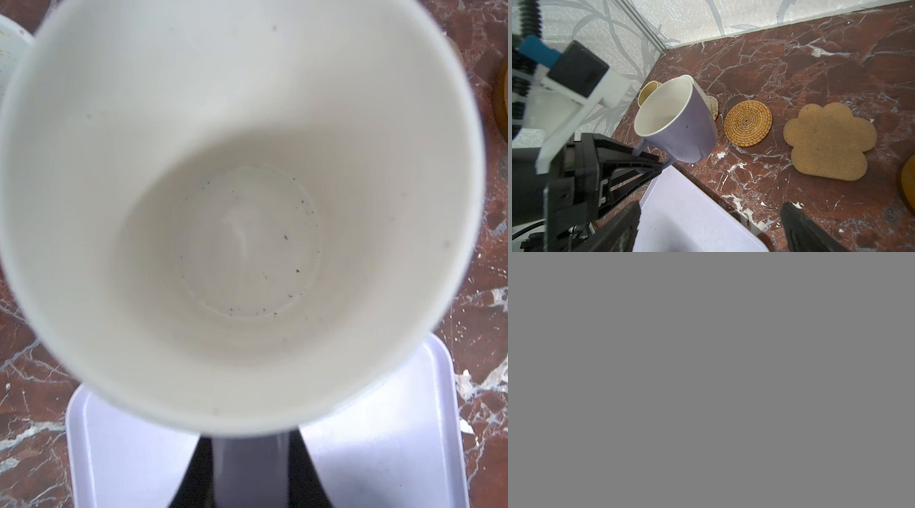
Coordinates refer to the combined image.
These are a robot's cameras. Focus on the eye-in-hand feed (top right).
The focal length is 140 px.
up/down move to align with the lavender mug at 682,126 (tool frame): 0.7 inches up
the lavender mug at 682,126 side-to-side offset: 1.0 inches left
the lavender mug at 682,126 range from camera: 6.0 inches
